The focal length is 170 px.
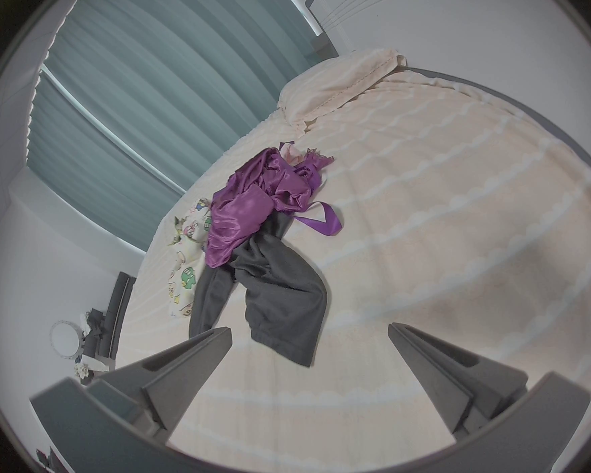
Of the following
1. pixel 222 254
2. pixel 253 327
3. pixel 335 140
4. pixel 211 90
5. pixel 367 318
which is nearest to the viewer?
pixel 367 318

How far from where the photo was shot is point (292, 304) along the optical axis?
199 mm

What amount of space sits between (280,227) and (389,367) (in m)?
0.241

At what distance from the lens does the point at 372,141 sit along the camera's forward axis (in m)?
0.287

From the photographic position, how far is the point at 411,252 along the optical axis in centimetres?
16.1

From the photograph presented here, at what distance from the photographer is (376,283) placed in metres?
0.167

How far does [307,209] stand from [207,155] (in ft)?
5.157

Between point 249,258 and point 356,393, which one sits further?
point 249,258

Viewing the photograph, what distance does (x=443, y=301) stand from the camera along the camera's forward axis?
120mm

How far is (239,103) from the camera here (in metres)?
1.130

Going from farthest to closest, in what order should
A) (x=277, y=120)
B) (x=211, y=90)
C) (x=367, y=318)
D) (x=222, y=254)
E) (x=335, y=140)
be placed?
(x=211, y=90) → (x=277, y=120) → (x=335, y=140) → (x=222, y=254) → (x=367, y=318)

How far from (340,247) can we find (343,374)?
0.473 feet

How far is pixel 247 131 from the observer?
1.315 meters

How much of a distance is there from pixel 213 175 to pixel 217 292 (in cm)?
83.3

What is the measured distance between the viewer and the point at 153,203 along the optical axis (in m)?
1.709

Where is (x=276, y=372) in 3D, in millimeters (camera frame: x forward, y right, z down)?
(176, -25, 163)

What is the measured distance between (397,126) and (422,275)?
0.942 feet

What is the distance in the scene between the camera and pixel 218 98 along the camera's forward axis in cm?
106.9

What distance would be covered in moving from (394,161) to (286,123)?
49.7 centimetres

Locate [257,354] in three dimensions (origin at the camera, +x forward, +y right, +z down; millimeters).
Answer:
(204, -53, 158)

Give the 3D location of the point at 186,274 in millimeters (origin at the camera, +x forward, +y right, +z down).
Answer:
(331, -232, 79)

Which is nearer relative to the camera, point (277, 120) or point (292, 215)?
point (292, 215)

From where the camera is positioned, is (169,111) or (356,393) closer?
(356,393)
